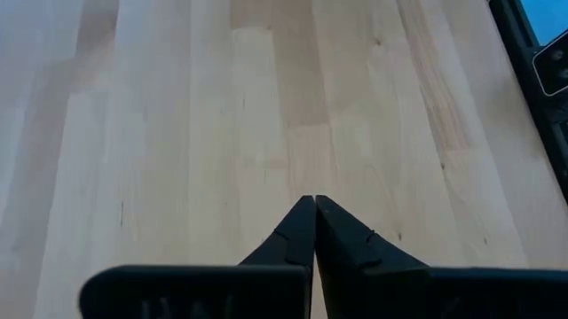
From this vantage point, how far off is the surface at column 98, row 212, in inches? Its depth is about 10.9 in.
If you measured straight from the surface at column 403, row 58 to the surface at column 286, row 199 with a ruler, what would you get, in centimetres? About 19.1 cm apart.
